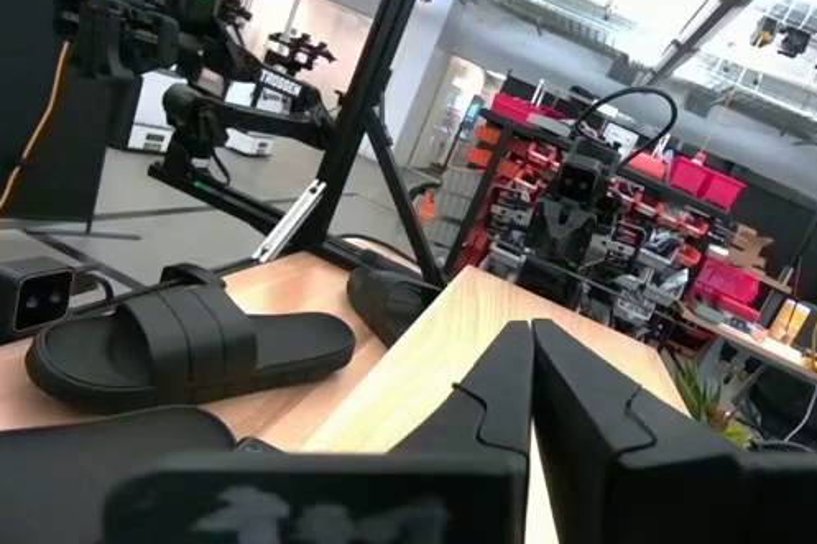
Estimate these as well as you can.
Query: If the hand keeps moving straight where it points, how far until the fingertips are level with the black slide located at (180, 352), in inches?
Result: about 9.0 inches
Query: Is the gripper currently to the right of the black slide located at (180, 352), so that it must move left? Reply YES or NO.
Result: YES
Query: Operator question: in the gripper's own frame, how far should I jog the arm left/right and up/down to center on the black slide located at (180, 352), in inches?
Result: left by 8.7 inches and down by 5.6 inches
